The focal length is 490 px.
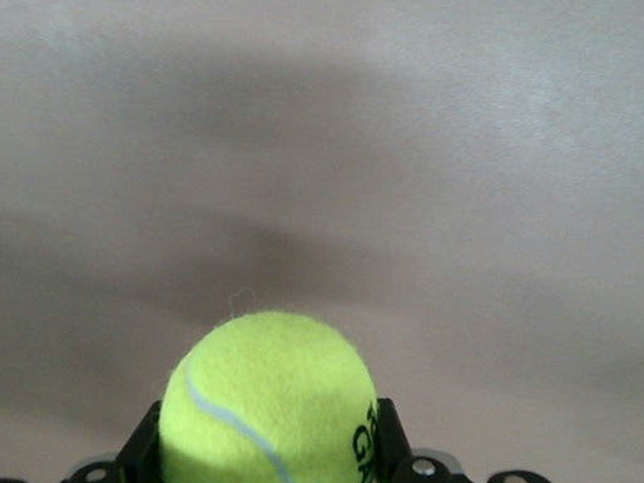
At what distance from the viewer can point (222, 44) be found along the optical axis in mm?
244

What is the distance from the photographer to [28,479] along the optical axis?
34.6cm

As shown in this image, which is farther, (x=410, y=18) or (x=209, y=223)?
(x=209, y=223)

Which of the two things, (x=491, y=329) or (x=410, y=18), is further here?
(x=491, y=329)

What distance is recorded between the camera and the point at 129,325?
297 mm

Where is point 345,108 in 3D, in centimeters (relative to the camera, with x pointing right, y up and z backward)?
(1.1, 6.7, -24.5)

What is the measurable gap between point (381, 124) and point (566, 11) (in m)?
0.095

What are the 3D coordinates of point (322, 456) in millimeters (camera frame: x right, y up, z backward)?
(0, -51, -115)

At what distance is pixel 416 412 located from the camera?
11.33 inches

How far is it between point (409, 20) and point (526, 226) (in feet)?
0.384

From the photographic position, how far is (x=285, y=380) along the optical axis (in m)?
0.119

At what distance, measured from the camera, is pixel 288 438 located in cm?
11.3

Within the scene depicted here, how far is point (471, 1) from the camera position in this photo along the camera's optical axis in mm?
225

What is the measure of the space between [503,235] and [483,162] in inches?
1.55

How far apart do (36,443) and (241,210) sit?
23.7 centimetres

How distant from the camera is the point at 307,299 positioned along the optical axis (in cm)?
27.7

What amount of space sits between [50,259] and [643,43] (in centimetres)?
33.4

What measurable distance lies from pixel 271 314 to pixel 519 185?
6.40 inches

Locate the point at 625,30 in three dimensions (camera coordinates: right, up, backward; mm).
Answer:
(136, 94, -220)

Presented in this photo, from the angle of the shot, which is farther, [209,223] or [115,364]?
[115,364]

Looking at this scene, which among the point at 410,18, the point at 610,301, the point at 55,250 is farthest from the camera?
the point at 55,250

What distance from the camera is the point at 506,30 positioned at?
0.742 feet

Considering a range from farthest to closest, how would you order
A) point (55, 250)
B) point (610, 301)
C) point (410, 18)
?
point (55, 250)
point (610, 301)
point (410, 18)
